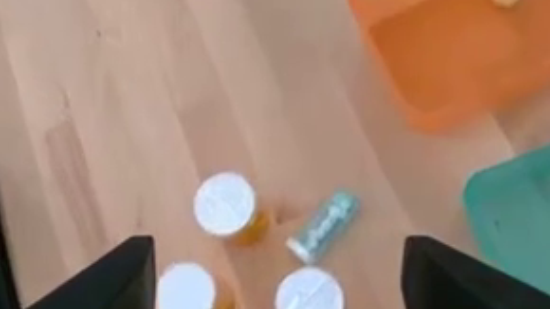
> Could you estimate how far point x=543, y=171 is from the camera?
Approx. 473 mm
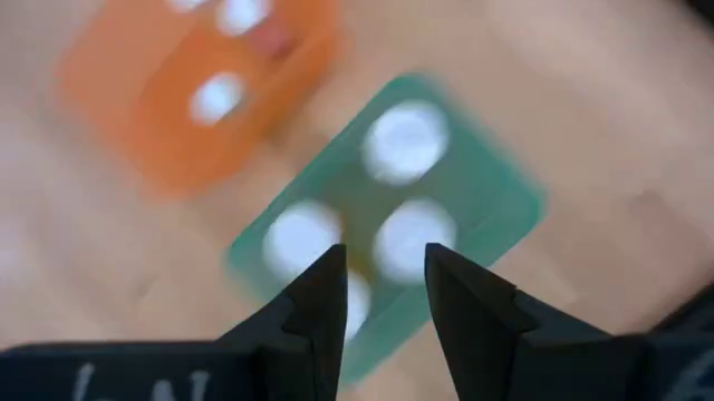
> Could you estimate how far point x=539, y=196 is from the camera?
Approx. 235 mm
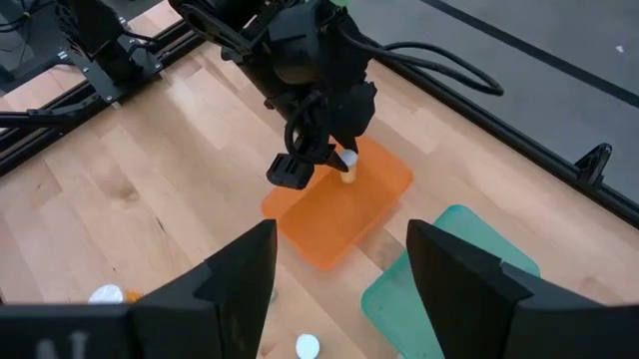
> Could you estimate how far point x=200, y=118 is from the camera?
Approx. 599 mm
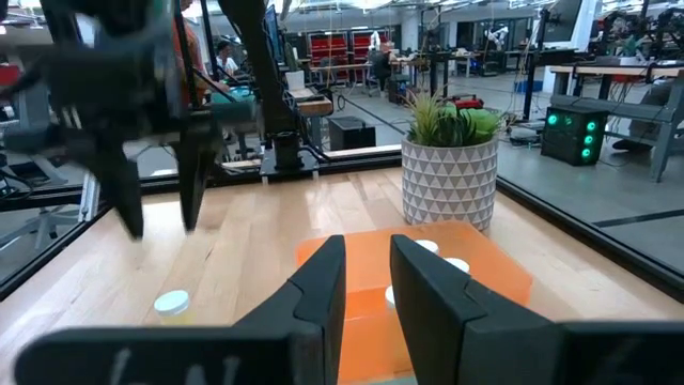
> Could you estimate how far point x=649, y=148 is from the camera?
Approx. 3225 mm
